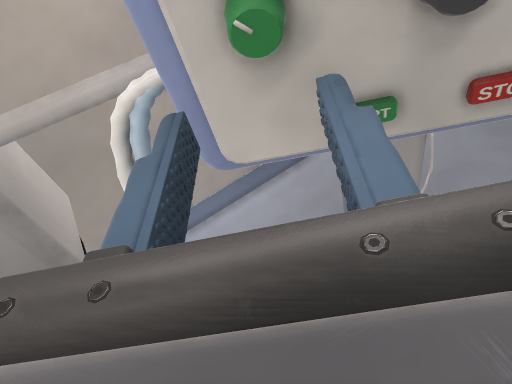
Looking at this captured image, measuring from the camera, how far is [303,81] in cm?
20.5

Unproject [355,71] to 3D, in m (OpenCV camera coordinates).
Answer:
(0.056, -0.067, 0.201)

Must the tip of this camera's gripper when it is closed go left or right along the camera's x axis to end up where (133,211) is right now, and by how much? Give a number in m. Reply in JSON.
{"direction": "left", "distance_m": 0.034}

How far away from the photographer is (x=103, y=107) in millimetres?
1077

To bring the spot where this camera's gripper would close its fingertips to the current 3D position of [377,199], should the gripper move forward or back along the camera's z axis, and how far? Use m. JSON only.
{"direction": "back", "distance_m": 0.066}

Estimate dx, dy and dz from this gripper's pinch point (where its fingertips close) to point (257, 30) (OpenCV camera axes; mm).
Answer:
(1, -40, 11)

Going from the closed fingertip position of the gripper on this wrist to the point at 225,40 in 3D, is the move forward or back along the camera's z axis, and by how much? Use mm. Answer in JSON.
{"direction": "forward", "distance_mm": 37}

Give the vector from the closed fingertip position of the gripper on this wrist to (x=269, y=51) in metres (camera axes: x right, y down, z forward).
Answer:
(0.007, -0.034, 0.018)

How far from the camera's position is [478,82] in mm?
202

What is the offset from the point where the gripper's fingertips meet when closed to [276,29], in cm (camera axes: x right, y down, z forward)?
(1.0, -4.0, 1.0)

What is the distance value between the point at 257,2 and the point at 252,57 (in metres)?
0.024

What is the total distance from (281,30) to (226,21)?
0.088 ft

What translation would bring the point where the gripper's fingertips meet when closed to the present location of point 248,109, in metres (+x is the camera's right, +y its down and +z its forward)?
(-0.004, -0.018, 0.069)

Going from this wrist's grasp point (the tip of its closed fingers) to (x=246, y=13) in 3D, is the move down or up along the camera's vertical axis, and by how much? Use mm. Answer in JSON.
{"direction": "up", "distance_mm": 45}

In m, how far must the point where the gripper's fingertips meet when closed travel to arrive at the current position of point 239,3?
0.051

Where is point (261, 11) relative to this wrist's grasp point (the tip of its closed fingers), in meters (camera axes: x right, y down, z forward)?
(0.003, -0.046, 0.005)

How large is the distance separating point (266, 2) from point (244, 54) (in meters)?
0.024

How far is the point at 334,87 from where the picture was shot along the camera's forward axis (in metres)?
0.128

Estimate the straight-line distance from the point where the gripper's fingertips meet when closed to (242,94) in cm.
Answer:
6.7

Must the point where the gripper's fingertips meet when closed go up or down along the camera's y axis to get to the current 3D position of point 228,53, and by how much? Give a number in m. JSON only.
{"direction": "up", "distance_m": 0.042}
